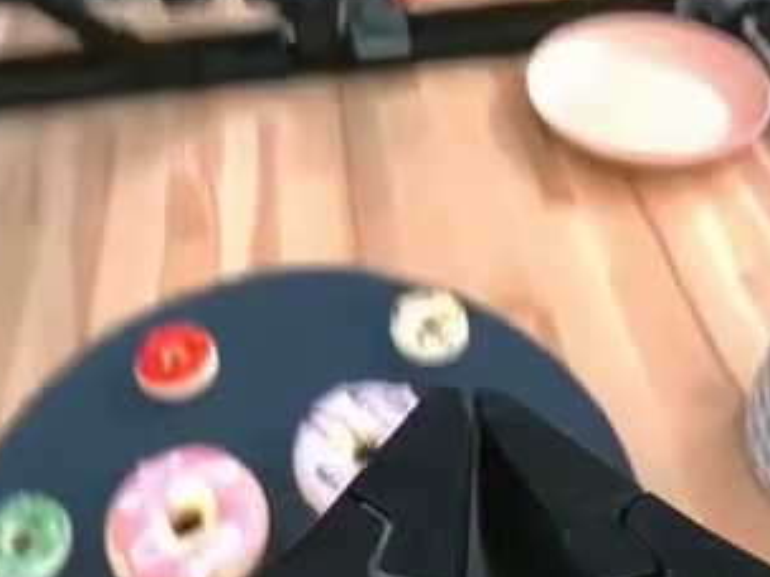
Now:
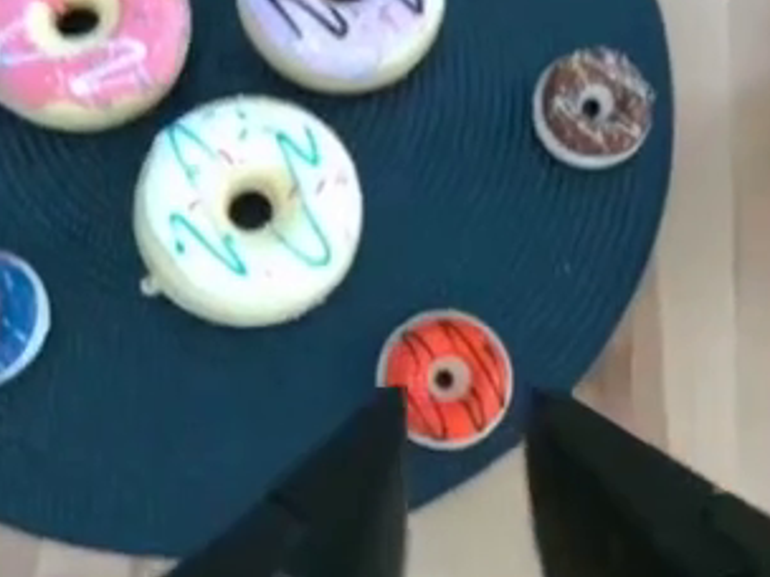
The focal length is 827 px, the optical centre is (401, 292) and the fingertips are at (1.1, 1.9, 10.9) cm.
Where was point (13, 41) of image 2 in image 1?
[146, 547]
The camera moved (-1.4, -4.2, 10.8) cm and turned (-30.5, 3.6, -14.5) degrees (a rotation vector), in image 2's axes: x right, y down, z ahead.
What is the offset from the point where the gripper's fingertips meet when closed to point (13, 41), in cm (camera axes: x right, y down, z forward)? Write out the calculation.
In image 1: (146, 547)
Lens distortion: small
Without the rotation = (146, 547) rotated by (30.5, -3.6, 14.5) degrees = (87, 19)
Disparity in x = 87 - 13 = 74 px
Pixels from centre = 87 - 401 = -314 px
Depth = (focal length · move right - pixels from centre · move ahead) / disparity = (827 · (-1.4) - (-314) · 10.8) / 74 = (-1157.8 - (-3391.2)) / 74 = 2233.4 / 74 = 30.2 cm
Right of the camera = (x - centre x) · depth / focal length = (13 - 401) · 30.2 / 827 = -14.2 cm
Down from the camera = (y - centre y) · depth / focal length = (41 - 292) · 30.2 / 827 = -9.2 cm
From the fingertips = (right, down, depth) - fingertips = (-14.2, -9.2, 30.2) - (1.1, 1.9, 10.9) = (-15.3, -11.1, 19.3) cm
Between the fingers? no
